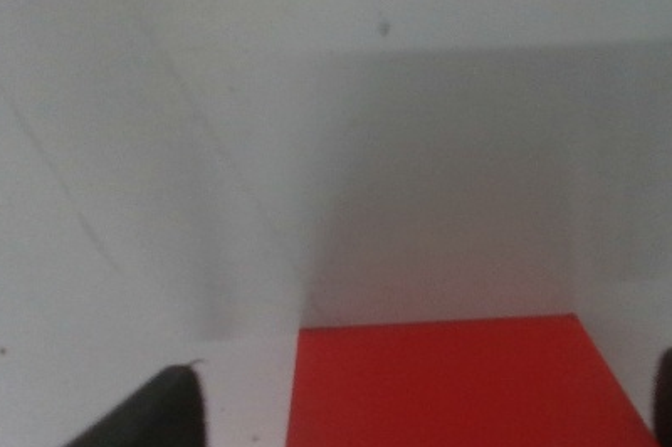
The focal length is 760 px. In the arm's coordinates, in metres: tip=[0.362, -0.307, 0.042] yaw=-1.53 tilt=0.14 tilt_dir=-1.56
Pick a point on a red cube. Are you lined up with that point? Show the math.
Red cube: at (474, 422)
Spot straight below the gripper: (431, 417)
Error right in the image ~ 0.006 m
Error up in the image ~ 0.003 m
Image right, in the arm's axes = (cos(yaw), sin(yaw)) = (cos(-1.53), sin(-1.53)) = (0.041, -0.999)
Image up, in the arm's axes = (-sin(yaw), cos(yaw)) = (0.999, 0.041)
Move = error right * image right + error up * image up = 0.006 * (0.041, -0.999) + 0.003 * (0.999, 0.041) = (0.003, -0.006) m
Goal = tip + move = (0.362, -0.307) + (0.003, -0.006) = (0.365, -0.313) m
Length of the move = sqrt(0.003**2 + (-0.006)**2) = 0.007 m
Lined up (within 0.02 m)? 0.007 < 0.02, so yes
